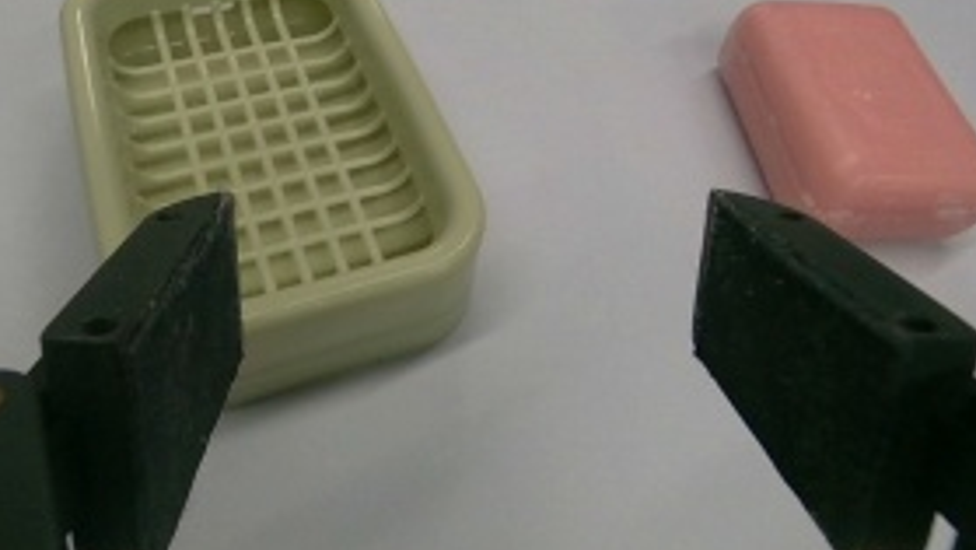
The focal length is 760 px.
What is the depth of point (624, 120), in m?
0.238
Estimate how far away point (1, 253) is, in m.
0.191
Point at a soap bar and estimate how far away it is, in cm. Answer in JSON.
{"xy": [869, 148], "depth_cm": 20.1}
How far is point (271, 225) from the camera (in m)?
0.186
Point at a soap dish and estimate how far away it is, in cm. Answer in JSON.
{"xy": [246, 82], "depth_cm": 21.3}
